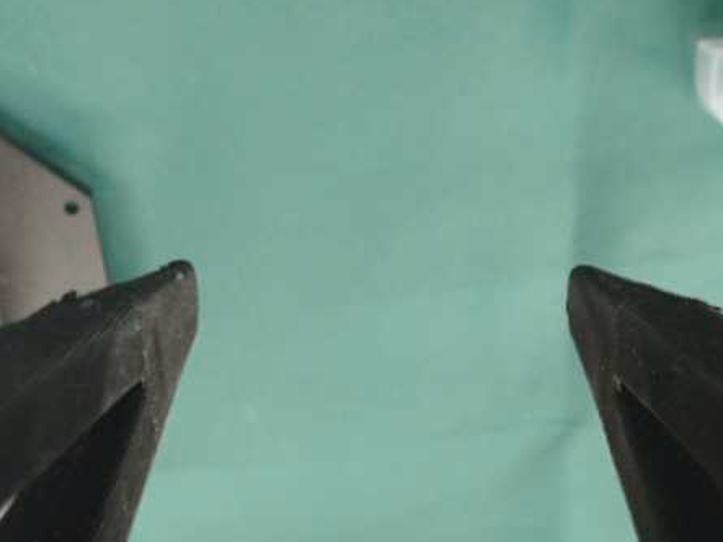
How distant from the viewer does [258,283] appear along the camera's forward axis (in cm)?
41.8

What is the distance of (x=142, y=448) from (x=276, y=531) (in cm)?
34.5

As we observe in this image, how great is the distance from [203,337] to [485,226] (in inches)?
4.86

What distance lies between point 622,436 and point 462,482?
344mm

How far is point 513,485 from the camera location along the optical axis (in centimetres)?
48.1

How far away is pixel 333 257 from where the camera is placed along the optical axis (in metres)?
0.417

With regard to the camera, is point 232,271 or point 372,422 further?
point 372,422

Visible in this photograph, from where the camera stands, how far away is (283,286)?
0.420 meters

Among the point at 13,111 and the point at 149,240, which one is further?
the point at 149,240

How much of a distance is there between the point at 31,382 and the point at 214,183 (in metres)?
0.292

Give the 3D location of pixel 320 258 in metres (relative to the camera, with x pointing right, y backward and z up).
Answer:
(-0.016, -0.417, 0.005)

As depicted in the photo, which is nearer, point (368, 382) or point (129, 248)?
point (129, 248)

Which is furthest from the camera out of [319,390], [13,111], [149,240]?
[319,390]

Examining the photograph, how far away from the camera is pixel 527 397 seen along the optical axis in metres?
0.460

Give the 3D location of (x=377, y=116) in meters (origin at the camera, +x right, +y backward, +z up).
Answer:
(0.006, -0.393, 0.059)

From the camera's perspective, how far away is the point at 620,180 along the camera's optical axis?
0.418 metres

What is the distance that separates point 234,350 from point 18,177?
0.114m

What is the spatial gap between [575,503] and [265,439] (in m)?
0.152

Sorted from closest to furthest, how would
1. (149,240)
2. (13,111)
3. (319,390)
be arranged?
(13,111)
(149,240)
(319,390)

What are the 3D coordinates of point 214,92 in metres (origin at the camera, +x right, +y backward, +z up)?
(-0.054, -0.381, 0.066)

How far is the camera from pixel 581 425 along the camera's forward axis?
470mm

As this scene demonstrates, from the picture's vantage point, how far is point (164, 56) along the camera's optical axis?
37.3 centimetres

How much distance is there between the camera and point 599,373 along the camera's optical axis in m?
0.150
